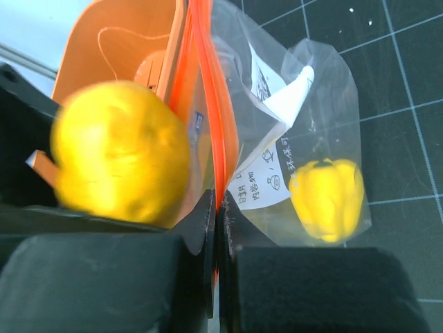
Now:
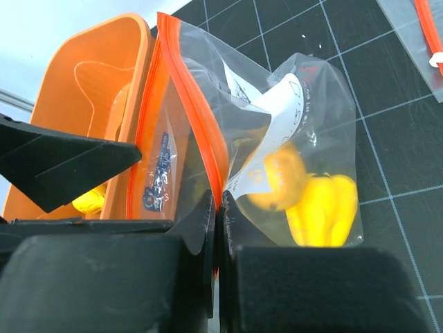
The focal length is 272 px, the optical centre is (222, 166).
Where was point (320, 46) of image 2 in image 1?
[370, 23]
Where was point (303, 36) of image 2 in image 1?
[351, 10]
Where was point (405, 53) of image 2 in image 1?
out of view
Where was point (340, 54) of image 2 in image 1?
[393, 33]
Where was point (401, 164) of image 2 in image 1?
out of view
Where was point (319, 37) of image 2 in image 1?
[369, 13]
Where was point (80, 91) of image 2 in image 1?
[103, 60]
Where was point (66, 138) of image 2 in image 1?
moved
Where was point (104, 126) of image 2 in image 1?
hidden
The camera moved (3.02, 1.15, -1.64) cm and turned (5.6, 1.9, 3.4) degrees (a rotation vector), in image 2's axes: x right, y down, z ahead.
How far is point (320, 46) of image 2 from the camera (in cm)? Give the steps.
Same point in image 1: (370, 23)
Lens distortion: small
Corrected for the turn = (370, 23) rotated by (-5.6, -1.9, -3.4) degrees = (345, 50)
Shift in x = 345 - 320 = 25 px
Pixels from centre = 345 - 222 = 123 px
Depth = (focal length · move right - pixels from centre · move ahead) / shift = (272 · 3.02 - 123 · (-1.64)) / 25 = (821.44 - (-201.72)) / 25 = 1023.16 / 25 = 40.9 cm
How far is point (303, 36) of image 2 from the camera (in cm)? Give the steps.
Same point in image 1: (351, 10)
Lens distortion: small
Corrected for the turn = (351, 10) rotated by (-5.6, -1.9, -3.4) degrees = (326, 39)
Shift in x = 326 - 303 = 23 px
Pixels from centre = 326 - 222 = 104 px
Depth = (focal length · move right - pixels from centre · move ahead) / shift = (272 · 3.02 - 104 · (-1.64)) / 23 = (821.44 - (-170.56)) / 23 = 992 / 23 = 43.1 cm
